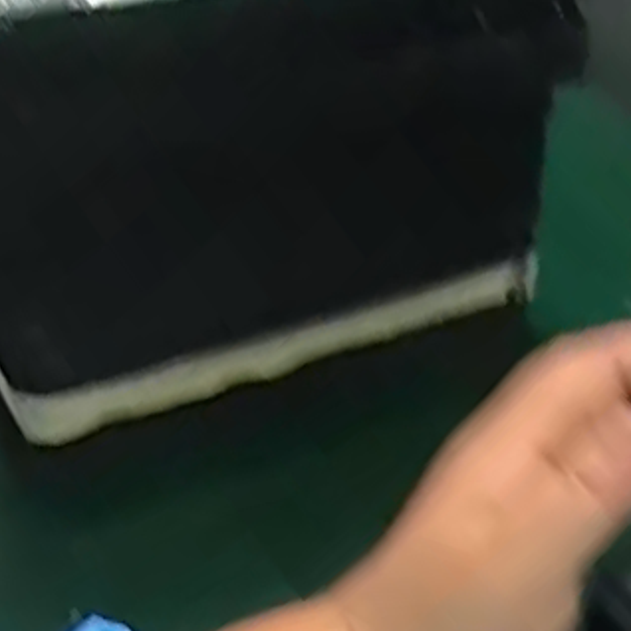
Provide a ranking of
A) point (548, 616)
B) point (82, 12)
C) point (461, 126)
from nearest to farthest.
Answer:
point (548, 616), point (82, 12), point (461, 126)

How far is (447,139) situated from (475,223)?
4.3 cm

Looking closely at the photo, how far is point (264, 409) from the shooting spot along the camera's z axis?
1.564ft

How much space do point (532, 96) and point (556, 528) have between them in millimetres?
255

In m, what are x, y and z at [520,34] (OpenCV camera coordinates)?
(0.081, -0.109, 0.447)

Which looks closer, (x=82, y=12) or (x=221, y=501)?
(x=82, y=12)

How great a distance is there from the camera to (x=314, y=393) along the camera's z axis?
0.488 metres

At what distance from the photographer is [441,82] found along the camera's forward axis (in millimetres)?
465

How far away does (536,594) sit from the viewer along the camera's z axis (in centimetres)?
25.7

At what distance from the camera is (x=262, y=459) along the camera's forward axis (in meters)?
0.489

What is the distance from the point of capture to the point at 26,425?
1.430ft

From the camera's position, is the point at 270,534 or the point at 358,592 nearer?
the point at 358,592

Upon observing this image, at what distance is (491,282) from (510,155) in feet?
0.189

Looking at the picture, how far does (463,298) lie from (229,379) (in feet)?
0.385

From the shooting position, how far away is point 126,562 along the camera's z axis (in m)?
0.505

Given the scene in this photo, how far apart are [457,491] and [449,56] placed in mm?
226

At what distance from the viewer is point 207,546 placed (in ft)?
1.666

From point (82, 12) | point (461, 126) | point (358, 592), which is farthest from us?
point (461, 126)

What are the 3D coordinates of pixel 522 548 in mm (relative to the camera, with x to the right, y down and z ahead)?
(50, 56, 260)

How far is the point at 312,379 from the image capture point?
1.589 feet

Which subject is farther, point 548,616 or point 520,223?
point 520,223

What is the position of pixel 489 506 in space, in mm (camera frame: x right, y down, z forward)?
(44, 48, 273)

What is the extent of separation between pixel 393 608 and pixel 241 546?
0.251 metres
